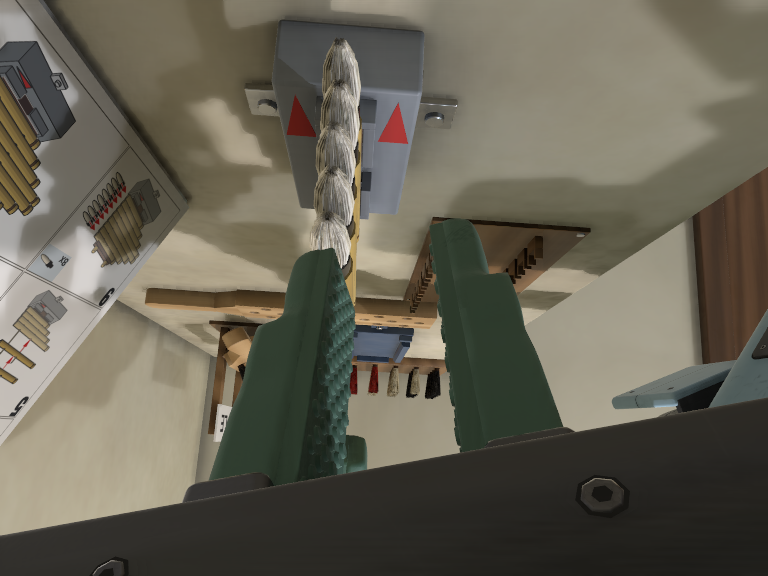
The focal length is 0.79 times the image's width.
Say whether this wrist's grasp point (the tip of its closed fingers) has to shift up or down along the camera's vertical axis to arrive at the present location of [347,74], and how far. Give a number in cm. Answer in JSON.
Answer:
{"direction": "up", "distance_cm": 6.3}

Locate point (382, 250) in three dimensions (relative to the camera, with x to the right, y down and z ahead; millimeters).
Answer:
(-1, -33, 546)

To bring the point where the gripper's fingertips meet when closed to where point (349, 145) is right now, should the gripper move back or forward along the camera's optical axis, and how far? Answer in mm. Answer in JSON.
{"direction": "forward", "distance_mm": 34}

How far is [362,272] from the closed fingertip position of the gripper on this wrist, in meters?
0.470

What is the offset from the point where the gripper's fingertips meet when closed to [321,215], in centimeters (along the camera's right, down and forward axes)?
(-1.9, -1.6, 1.9)

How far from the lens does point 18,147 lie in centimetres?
27.2

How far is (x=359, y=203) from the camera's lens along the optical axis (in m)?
0.303

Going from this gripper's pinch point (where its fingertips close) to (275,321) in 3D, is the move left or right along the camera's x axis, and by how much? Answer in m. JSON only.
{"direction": "left", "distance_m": 0.024}

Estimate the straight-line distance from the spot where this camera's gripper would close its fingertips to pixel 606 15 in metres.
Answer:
0.156

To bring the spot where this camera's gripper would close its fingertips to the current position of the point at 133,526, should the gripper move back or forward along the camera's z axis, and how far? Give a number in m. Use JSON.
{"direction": "back", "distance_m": 0.084}

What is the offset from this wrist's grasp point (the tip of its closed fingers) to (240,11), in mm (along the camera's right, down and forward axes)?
(-59, -107, 94)

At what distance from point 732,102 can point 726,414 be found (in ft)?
0.923

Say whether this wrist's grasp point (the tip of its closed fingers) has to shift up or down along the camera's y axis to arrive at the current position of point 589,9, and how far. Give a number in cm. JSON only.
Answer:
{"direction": "up", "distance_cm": 10.2}

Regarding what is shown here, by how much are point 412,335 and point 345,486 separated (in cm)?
84.4

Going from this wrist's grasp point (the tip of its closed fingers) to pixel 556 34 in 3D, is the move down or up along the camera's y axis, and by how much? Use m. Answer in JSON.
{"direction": "up", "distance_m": 0.098}

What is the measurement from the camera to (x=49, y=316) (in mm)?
370

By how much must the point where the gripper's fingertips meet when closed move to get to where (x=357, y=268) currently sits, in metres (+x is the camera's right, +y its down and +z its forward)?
(-0.028, -0.015, 0.456)

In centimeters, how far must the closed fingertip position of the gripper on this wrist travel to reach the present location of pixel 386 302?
58.0

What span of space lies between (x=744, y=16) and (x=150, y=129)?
29.4 centimetres

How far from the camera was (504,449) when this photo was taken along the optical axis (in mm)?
64
